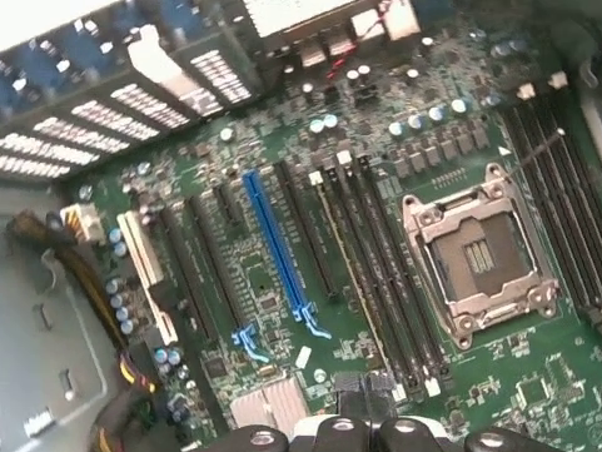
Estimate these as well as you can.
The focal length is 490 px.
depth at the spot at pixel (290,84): 0.31m.
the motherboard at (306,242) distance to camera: 0.30m.
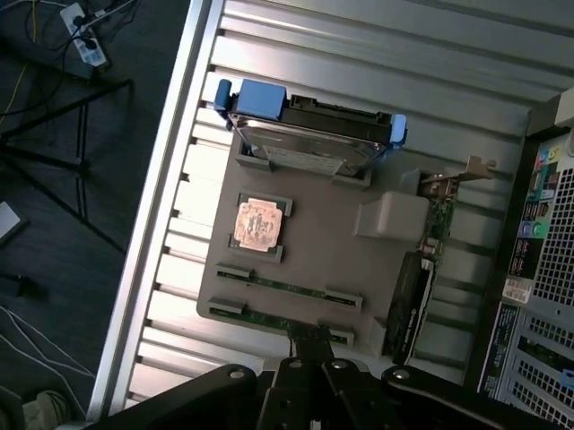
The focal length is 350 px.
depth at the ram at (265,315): 0.35m.
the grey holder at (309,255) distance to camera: 0.36m.
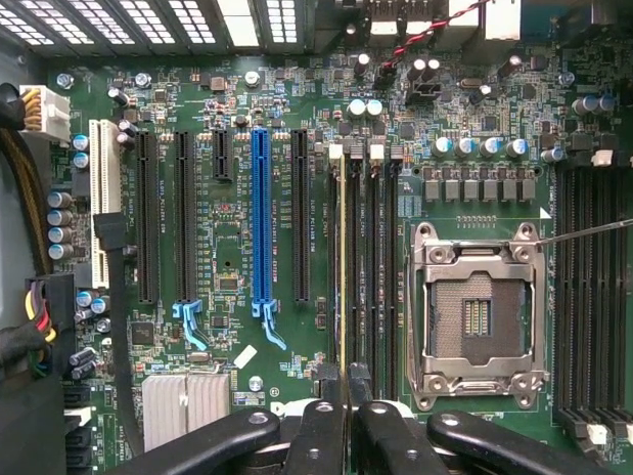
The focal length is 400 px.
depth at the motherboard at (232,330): 0.22m.
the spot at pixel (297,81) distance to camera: 0.22m.
